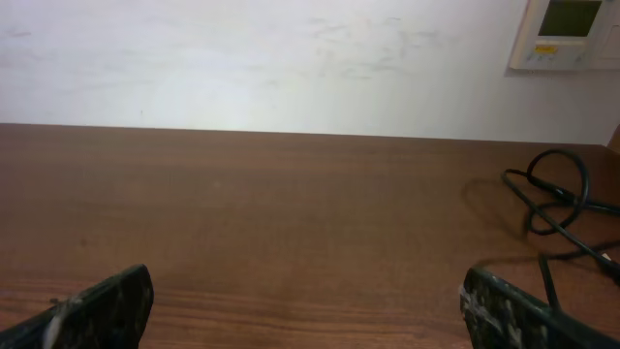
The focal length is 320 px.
Quick check: how far is the surface at (457, 257) from the surface at (421, 163)? Answer: Approximately 0.219m
Between the surface at (457, 257) and the surface at (421, 163), which is further from where the shot was taken? Answer: The surface at (421, 163)
Depth estimate for the surface at (504, 110), please. Answer: Approximately 0.588m
